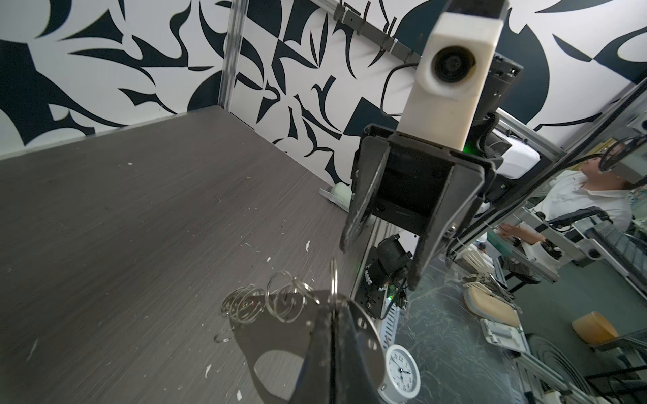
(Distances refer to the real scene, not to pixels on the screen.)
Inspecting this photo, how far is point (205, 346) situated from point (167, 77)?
26.64 inches

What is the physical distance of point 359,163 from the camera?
0.15 metres

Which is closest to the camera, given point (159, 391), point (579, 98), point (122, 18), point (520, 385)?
point (159, 391)

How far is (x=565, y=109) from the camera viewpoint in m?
0.57

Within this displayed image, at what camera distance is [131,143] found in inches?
22.53

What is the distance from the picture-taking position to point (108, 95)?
54.9cm

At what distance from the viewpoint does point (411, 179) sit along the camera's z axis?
177 millimetres

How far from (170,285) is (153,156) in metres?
0.34

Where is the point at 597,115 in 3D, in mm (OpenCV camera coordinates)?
(649, -176, 550)

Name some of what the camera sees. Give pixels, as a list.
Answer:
- person (592, 199)
- rings (245, 304)

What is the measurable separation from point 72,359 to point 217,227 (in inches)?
10.52

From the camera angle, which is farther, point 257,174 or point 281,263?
point 257,174

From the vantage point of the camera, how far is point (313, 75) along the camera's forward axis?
0.75 meters

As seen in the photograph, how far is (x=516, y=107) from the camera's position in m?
0.60

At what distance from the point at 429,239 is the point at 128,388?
43.5cm

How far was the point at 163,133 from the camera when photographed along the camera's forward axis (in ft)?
2.11

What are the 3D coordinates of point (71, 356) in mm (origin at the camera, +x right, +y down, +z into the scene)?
(-347, 204, 302)
